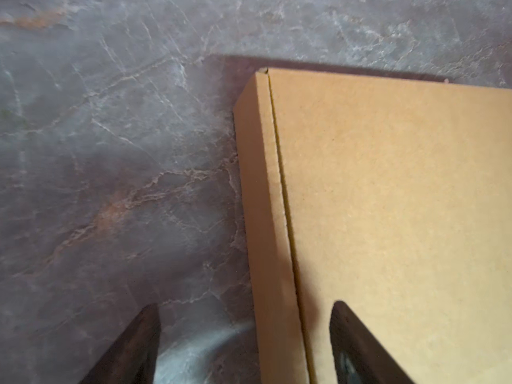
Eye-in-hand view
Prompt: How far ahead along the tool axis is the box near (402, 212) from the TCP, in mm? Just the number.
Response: 47

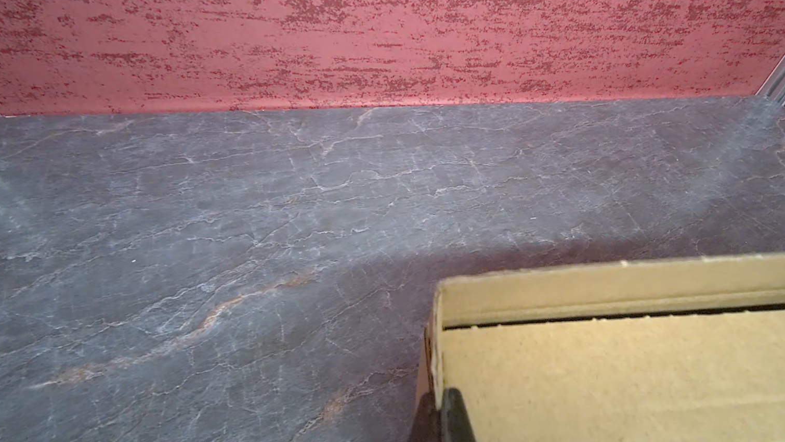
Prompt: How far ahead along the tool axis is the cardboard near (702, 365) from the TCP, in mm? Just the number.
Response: 42

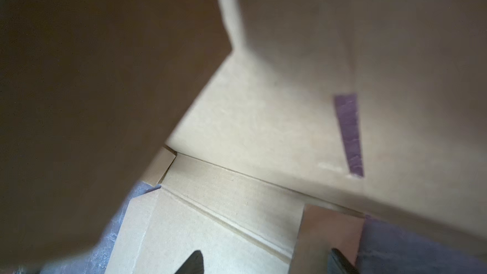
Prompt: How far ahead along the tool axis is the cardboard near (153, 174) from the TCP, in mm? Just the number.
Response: 118

